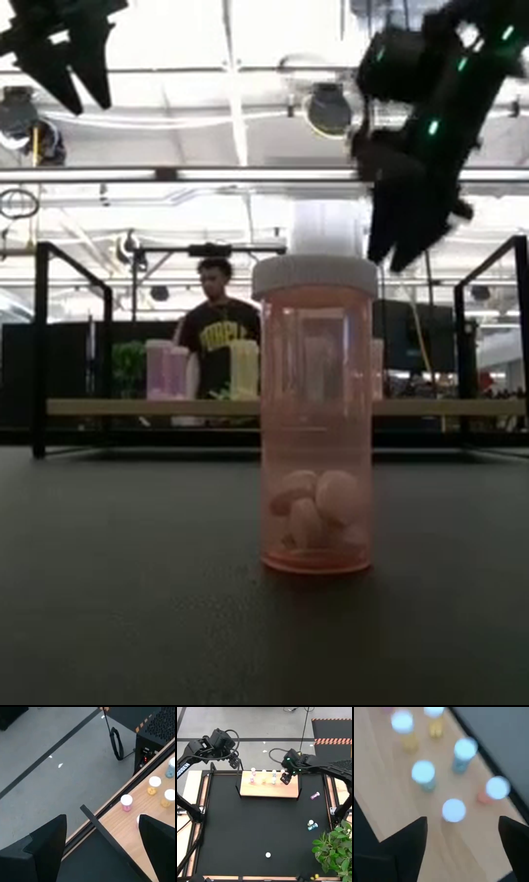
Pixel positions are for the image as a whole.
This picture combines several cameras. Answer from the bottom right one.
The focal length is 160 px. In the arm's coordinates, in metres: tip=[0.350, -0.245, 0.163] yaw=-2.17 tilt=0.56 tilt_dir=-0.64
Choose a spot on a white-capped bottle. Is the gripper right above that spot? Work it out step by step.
White-capped bottle: at (454, 810)
Going straight down, the gripper lands at: (455, 823)
Error right in the picture ≈ -0.001 m
Error up in the picture ≈ 0.015 m
Picture right, in the arm's axes = (cos(yaw), sin(yaw)) = (cos(-2.17), sin(-2.17)) = (-0.564, -0.826)
Picture up, in the arm's axes = (-sin(yaw), cos(yaw)) = (0.826, -0.564)
Move = error right × picture right + error up × picture up = -0.001 × (-0.564, -0.826) + 0.015 × (0.826, -0.564) = (0.013, -0.008) m
Target = tip + move = (0.350, -0.245) + (0.013, -0.008) = (0.363, -0.253) m
Distance to move = √(0.013² + (-0.008)²) = 0.015 m
Lined up (within 0.02 m)? 0.015 < 0.02, so yes
